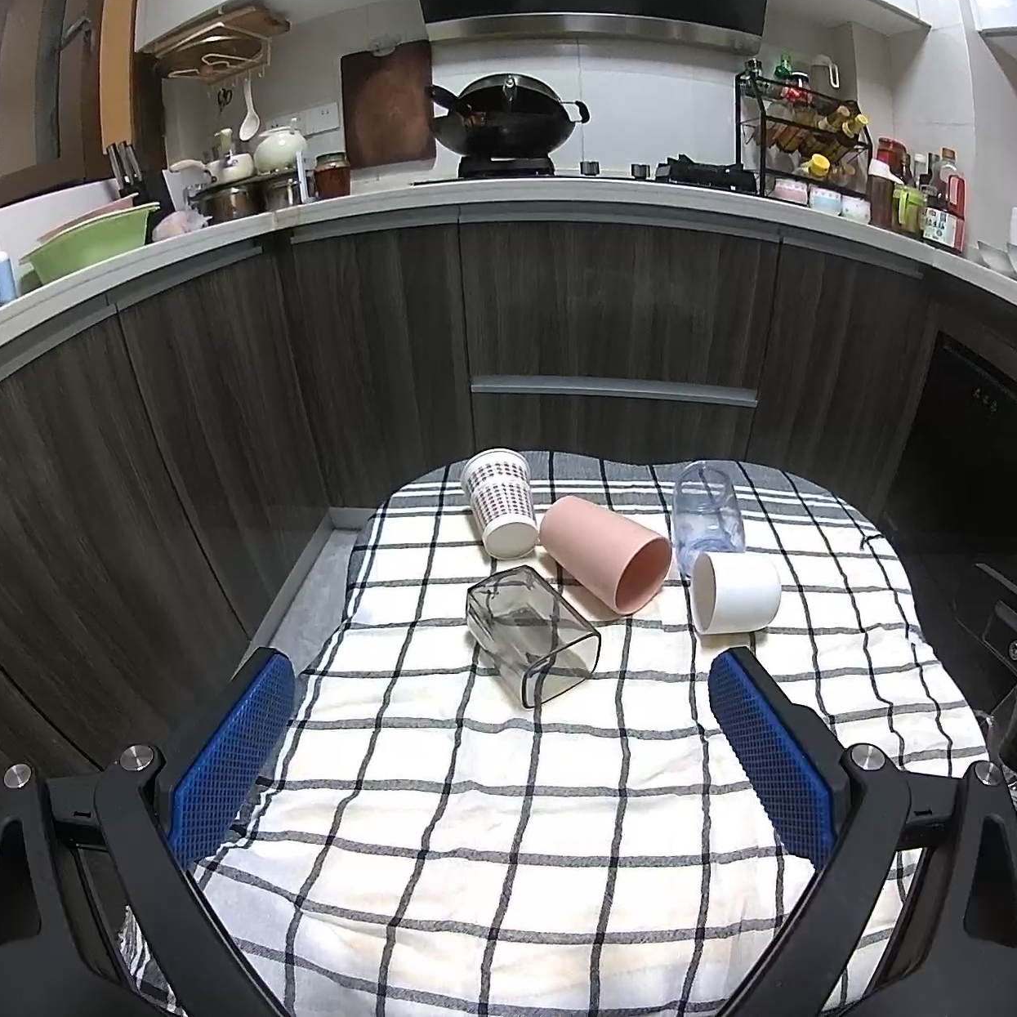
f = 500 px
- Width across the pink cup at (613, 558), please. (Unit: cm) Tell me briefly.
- Just about 6.8 cm.
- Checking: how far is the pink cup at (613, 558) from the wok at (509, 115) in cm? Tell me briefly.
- About 93.8 cm apart.
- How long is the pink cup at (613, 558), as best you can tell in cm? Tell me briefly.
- About 12.5 cm, I think.
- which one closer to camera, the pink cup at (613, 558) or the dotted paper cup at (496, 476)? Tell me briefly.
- Looks like the pink cup.
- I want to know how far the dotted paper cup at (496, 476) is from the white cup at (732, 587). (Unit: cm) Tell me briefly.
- Just about 24.7 cm.
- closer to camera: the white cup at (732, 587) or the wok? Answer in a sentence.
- The closer one is the white cup.
